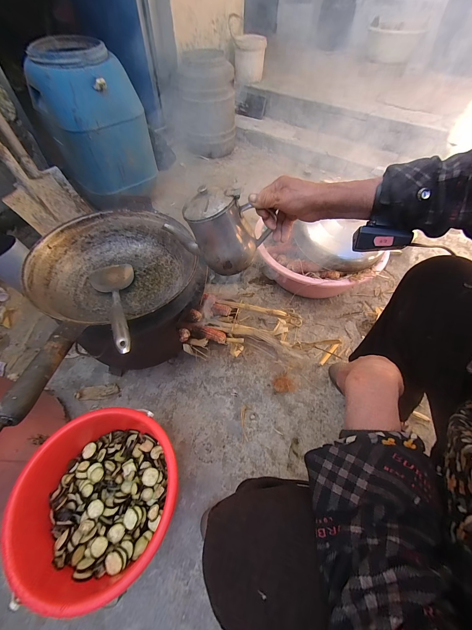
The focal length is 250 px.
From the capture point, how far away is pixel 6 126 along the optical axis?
85.0 centimetres

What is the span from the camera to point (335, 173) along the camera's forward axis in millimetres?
1441

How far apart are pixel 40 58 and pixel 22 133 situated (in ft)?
1.14

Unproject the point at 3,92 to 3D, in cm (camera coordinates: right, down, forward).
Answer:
(-84.7, -80.7, 91.5)

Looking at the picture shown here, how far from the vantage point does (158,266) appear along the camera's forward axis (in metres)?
0.63

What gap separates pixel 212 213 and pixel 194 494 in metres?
0.61

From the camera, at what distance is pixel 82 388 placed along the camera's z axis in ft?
2.37

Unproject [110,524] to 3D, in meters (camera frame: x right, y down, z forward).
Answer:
(-0.219, 0.366, 0.439)

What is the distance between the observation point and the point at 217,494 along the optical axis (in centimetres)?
58.6

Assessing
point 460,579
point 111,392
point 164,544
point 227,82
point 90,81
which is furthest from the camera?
point 227,82

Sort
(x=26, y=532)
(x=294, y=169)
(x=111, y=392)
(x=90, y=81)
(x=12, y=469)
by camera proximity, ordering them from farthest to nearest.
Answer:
1. (x=294, y=169)
2. (x=90, y=81)
3. (x=111, y=392)
4. (x=12, y=469)
5. (x=26, y=532)

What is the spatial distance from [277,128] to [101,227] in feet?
4.81

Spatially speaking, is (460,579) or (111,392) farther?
(111,392)

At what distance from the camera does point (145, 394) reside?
2.350 ft

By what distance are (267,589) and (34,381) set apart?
32.1 cm

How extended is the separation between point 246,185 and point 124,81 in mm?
697

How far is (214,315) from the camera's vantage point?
25.45 inches

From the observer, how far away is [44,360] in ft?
1.09

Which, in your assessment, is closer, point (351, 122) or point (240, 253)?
point (240, 253)

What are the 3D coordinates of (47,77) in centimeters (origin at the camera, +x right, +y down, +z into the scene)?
(-59.0, -74.1, 78.6)

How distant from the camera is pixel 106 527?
1.431 feet

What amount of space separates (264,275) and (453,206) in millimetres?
679

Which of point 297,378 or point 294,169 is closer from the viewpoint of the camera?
point 297,378
